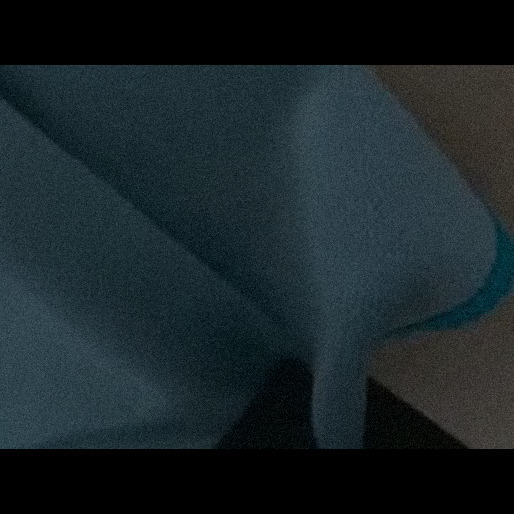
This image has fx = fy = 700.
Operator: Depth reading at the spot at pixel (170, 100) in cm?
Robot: 8.7
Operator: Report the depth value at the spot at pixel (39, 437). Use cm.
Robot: 11.3
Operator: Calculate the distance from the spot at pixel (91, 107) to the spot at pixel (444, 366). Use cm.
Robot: 6.0
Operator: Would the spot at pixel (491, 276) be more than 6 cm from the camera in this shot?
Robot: Yes
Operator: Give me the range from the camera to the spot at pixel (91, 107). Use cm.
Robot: 9.0
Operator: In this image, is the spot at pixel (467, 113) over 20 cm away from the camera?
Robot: No
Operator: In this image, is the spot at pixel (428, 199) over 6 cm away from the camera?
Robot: Yes
